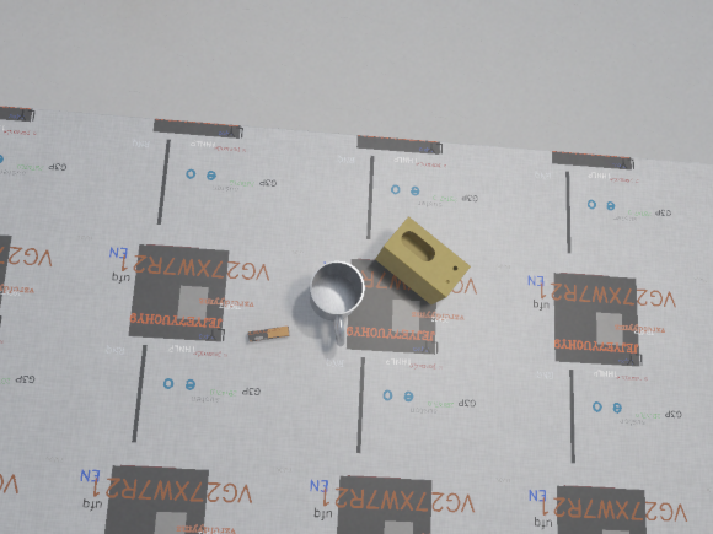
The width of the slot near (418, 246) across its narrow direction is 0.023 m.
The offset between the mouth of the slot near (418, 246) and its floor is 0.028 m.
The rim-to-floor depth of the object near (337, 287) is 0.083 m.
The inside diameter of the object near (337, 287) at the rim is 0.067 m.
